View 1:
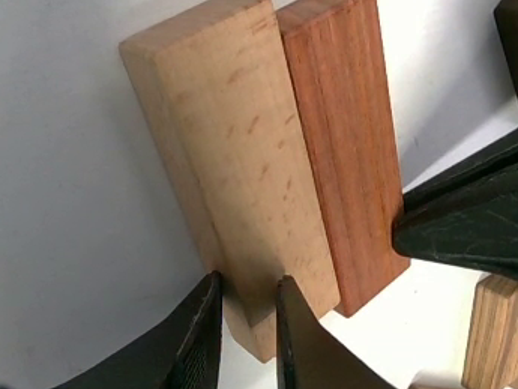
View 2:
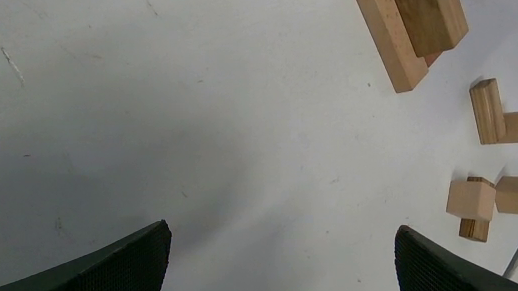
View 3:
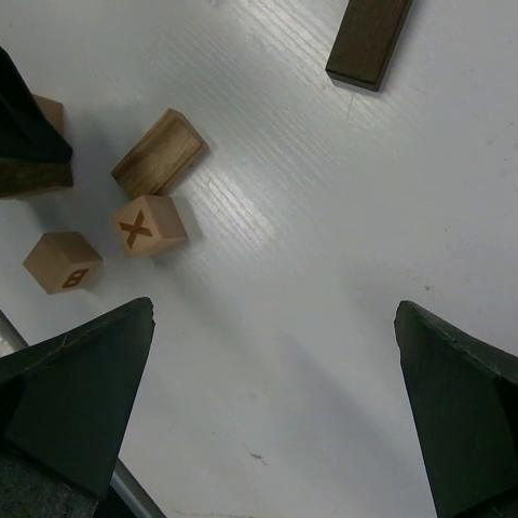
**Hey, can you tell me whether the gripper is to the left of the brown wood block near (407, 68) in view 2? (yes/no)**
yes

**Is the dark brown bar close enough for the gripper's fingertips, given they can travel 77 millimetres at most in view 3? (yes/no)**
no

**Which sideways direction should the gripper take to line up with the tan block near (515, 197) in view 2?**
right

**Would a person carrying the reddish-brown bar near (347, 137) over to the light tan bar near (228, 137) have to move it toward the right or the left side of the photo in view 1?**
left

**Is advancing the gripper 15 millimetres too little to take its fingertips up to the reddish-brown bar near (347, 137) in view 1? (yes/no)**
yes

